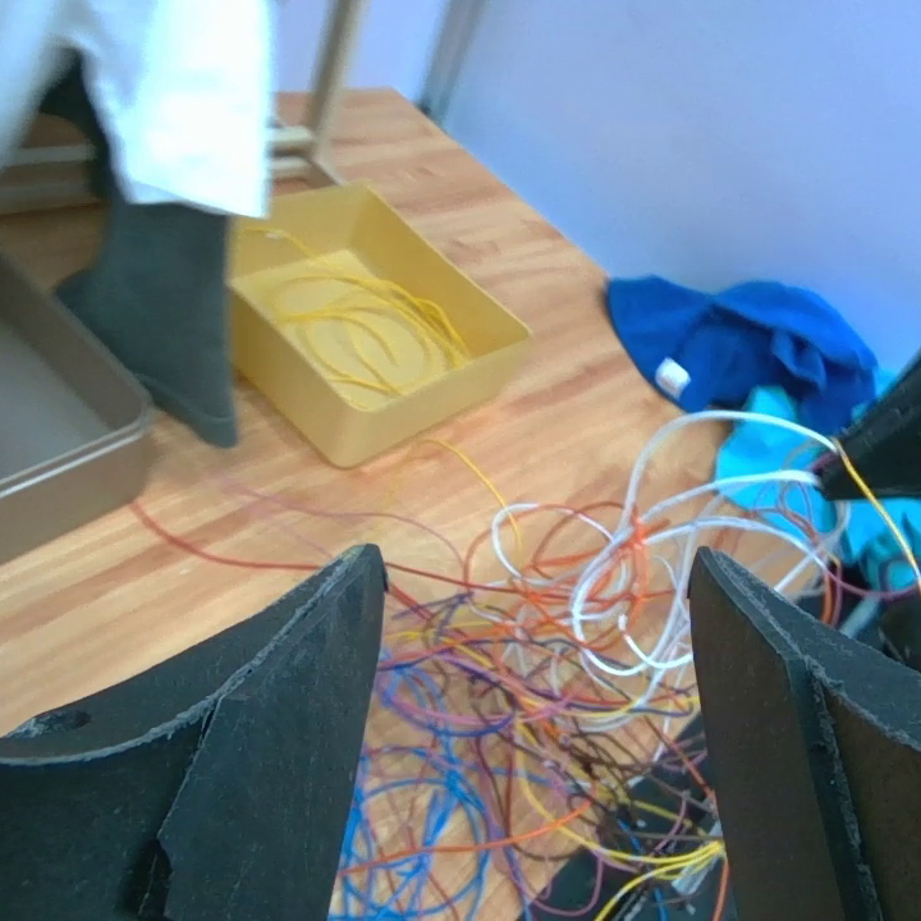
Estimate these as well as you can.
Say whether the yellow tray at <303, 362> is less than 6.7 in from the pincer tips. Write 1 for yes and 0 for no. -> 0
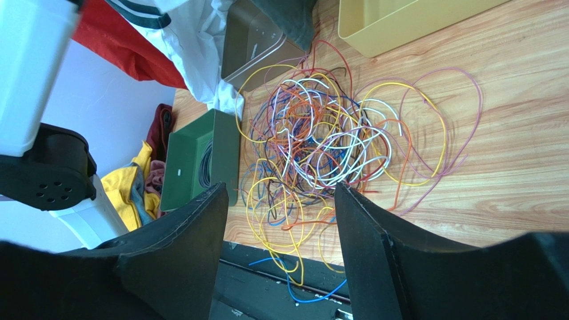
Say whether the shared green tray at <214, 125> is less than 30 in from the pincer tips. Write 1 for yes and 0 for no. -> 1
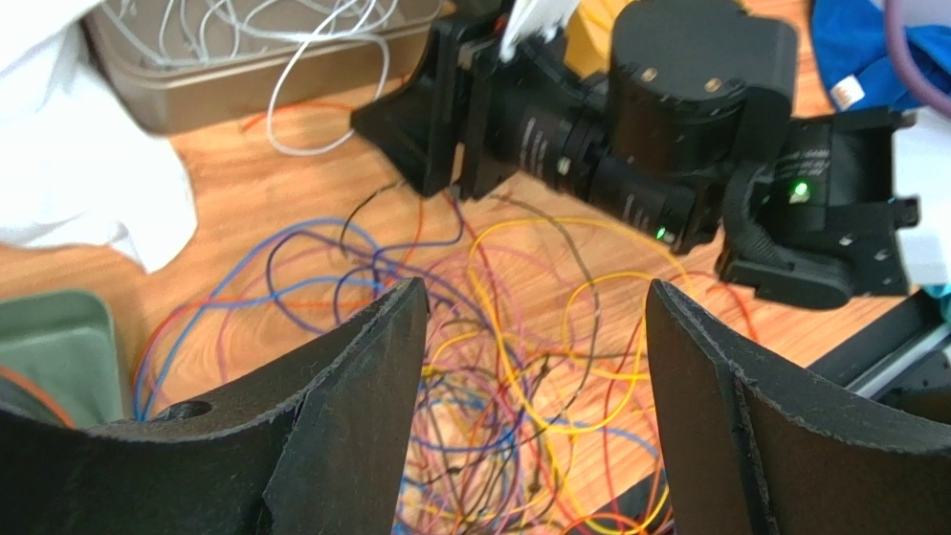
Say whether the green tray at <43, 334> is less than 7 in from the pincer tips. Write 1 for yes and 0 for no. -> 0
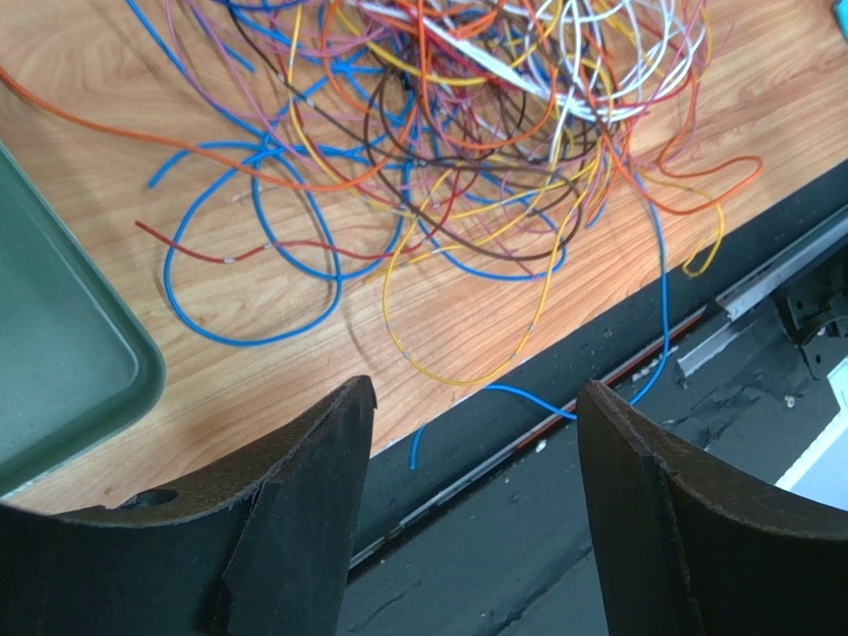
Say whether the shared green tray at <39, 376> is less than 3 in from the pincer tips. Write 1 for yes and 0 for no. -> 0
